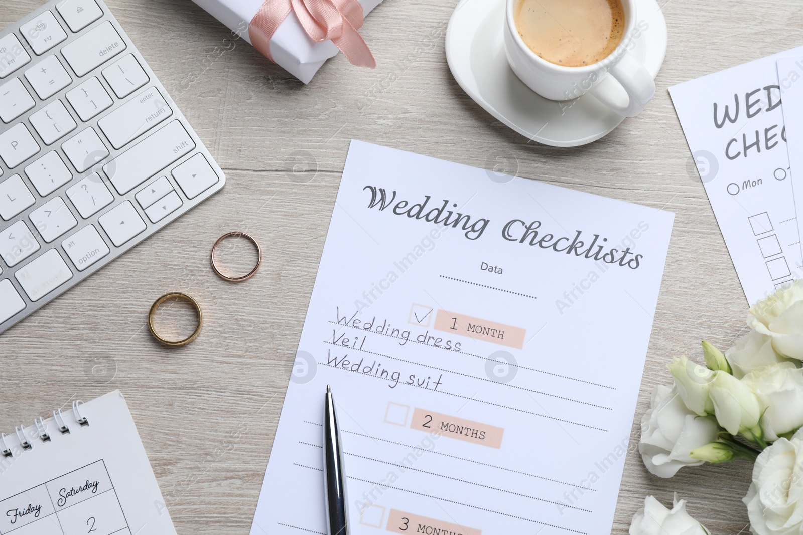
* **the gold wedding ring at column 183, row 298 width (mm):** 25
* **the rose gold wedding ring at column 249, row 273 width (mm):** 23
* **the white eustoma flower at column 672, row 433 width (mm):** 37
* **the shift key at column 148, row 157 overall length (mm):** 41
* **measured depth of the shift key at column 148, row 157 (mm):** 310
